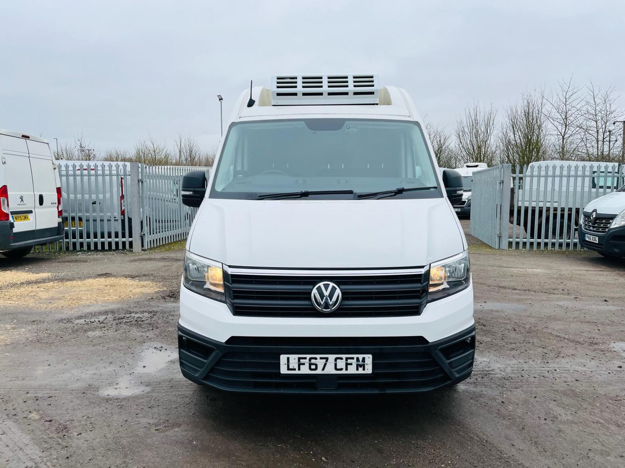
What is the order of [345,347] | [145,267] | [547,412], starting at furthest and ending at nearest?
1. [145,267]
2. [547,412]
3. [345,347]

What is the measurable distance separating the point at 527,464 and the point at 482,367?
149 centimetres

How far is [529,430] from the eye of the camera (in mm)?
3266

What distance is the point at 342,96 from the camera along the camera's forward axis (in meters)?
4.66

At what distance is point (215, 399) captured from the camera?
3684 mm

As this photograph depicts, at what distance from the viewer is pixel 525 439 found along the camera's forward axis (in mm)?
3152

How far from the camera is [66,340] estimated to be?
202 inches

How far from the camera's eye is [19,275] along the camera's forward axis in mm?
8688

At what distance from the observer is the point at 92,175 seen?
1141 cm

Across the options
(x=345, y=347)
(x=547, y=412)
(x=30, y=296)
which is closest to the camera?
(x=345, y=347)

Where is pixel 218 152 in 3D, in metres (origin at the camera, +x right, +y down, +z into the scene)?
(-0.78, -0.68, 4.20)

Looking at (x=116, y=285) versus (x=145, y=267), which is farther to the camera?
(x=145, y=267)

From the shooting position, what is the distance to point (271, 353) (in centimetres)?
287

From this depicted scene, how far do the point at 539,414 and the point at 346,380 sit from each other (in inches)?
61.9

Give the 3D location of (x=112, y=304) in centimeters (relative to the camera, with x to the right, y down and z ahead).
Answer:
(-260, 92, 659)

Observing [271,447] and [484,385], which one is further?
[484,385]

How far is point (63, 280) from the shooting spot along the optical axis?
8.26 meters

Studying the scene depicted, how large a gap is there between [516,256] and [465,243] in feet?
28.0

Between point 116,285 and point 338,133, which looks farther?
point 116,285

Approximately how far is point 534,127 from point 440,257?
23.3 metres

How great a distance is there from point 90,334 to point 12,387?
137cm

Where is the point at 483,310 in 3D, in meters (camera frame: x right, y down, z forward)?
(2.11, 0.95, 6.23)

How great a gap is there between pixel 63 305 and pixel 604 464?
6107 millimetres
